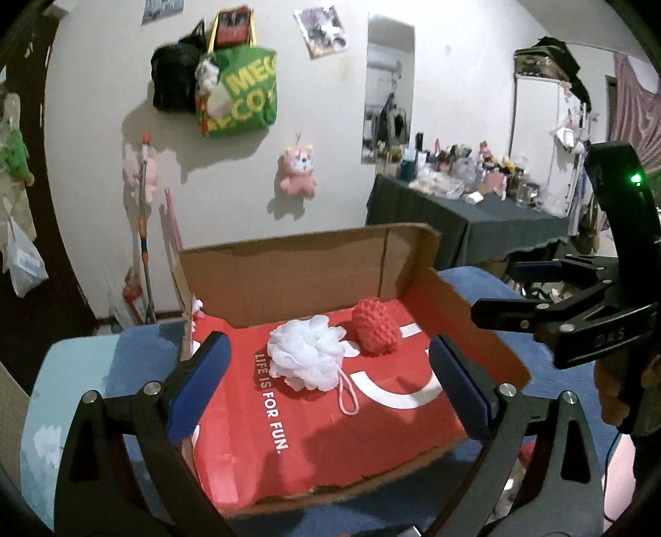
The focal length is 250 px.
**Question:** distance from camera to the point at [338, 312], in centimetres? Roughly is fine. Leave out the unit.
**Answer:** 39

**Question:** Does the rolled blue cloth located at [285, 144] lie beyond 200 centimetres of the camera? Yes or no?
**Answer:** Not in this picture.

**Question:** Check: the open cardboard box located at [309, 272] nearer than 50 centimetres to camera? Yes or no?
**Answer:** Yes.

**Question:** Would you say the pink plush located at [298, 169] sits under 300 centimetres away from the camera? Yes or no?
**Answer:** Yes.

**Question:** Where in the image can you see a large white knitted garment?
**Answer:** Not in this picture.

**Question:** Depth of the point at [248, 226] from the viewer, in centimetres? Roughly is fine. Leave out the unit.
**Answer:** 121

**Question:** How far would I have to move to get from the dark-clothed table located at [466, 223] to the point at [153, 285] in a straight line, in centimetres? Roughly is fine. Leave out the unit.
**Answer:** 150

